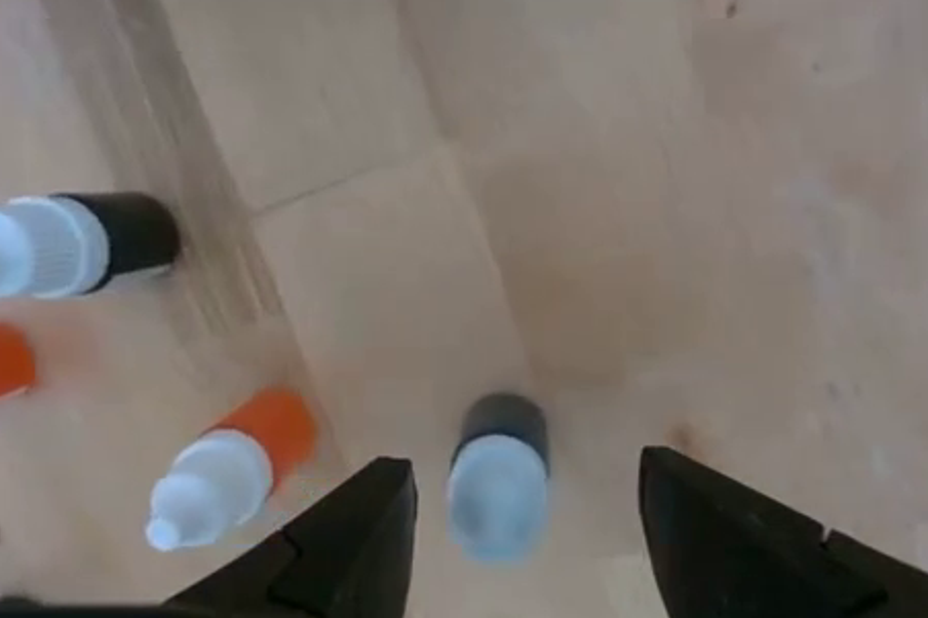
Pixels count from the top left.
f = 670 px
If a line-scan sensor read this frame column by column starting from the left edge, which would it capture first, the dark-bodied dropper bottle seen at (58,245) or the orange bottle seen at (218,485)?
=> the dark-bodied dropper bottle
If the dark-bodied dropper bottle seen at (58,245) slid into the orange bottle seen at (218,485), which way would the orange bottle seen at (218,485) get knocked from the camera's view, left or right?
=> right
If the photo is rotated 90 degrees clockwise, which ends up farther right: the dark-bodied dropper bottle seen at (58,245) or the orange bottle seen at (218,485)?
=> the dark-bodied dropper bottle
If this picture were rotated 90 degrees counterclockwise, which of the orange bottle seen at (218,485) or the dark-bodied dropper bottle seen at (58,245) would be further left?
=> the dark-bodied dropper bottle
